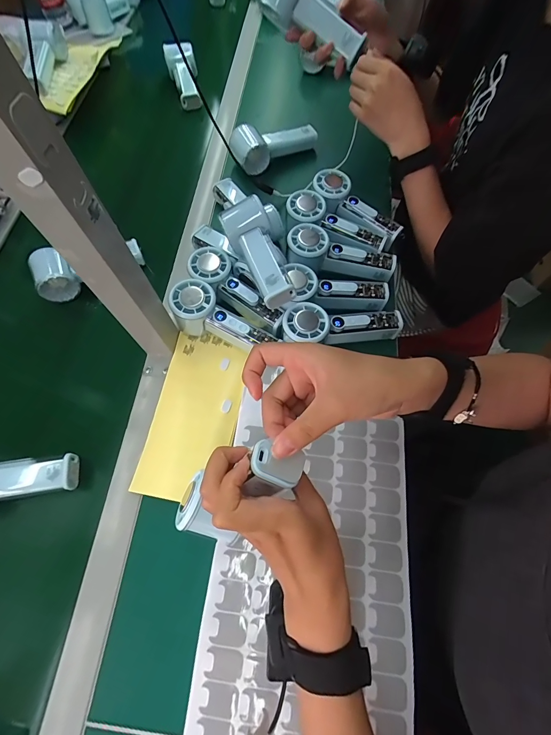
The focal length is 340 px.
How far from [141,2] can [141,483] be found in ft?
3.981

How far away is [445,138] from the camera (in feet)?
1.832

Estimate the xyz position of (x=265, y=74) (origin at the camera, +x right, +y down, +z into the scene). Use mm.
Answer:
(-26, -762, 872)

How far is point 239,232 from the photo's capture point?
0.422m

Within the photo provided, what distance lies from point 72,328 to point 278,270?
64.3 cm

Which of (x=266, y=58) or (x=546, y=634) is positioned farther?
(x=266, y=58)

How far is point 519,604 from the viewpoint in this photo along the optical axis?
22.8cm

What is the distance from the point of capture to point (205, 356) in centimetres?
45.3

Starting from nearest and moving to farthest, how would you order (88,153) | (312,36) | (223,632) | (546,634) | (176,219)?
(546,634) < (223,632) < (312,36) < (88,153) < (176,219)

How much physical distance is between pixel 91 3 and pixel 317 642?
1204mm

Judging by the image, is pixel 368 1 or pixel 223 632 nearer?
pixel 223 632

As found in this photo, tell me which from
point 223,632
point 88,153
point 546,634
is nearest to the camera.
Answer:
point 546,634

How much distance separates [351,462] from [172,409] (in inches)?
8.91

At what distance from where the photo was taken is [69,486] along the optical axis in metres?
0.384

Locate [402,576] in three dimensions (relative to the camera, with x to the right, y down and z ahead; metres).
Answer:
(0.128, 0.210, 0.337)

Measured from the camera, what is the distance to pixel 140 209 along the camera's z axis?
3.607 ft

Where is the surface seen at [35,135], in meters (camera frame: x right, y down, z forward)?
(-0.151, -0.145, 0.210)

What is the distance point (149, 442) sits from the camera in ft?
1.324

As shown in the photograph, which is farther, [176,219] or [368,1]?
[176,219]

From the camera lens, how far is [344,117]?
1.657 ft

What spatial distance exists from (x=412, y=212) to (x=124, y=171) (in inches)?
33.67

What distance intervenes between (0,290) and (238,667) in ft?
2.581

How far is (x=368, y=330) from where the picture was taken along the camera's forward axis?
1.415 feet
